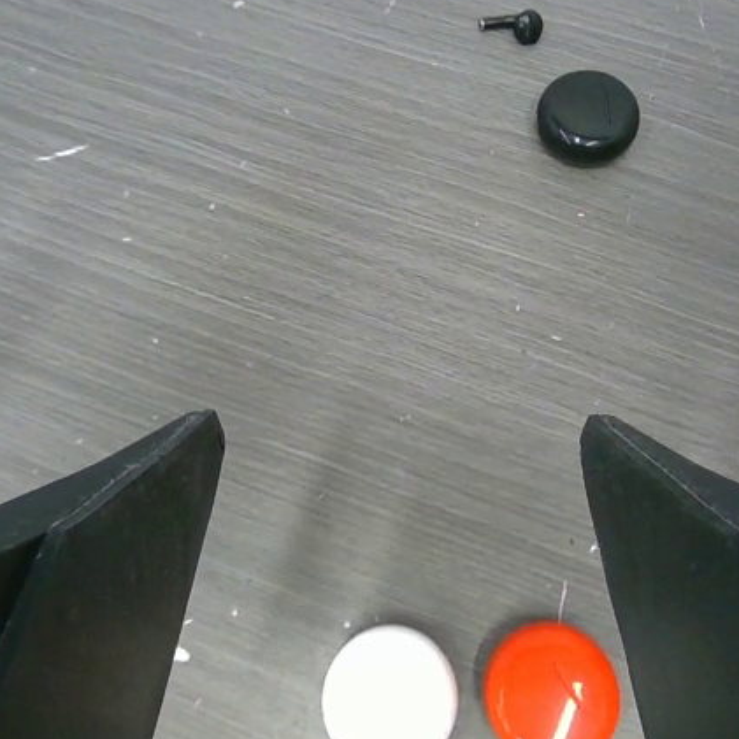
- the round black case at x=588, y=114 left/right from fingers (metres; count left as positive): -0.087
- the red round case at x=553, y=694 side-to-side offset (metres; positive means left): -0.054
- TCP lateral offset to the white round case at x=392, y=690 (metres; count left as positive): 0.004
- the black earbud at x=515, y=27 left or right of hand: right
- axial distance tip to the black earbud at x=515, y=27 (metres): 0.274
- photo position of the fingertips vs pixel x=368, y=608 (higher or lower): higher
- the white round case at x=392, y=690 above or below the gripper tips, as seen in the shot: below
